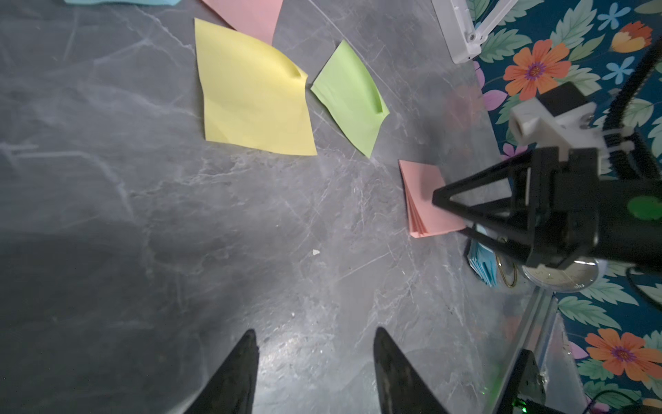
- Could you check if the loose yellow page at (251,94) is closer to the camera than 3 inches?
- no
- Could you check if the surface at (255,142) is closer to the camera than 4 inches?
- no
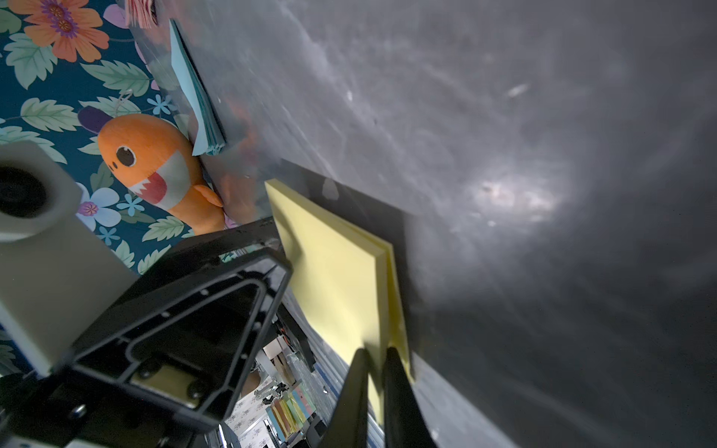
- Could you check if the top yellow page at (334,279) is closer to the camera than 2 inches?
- no
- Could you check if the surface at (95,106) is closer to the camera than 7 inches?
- no
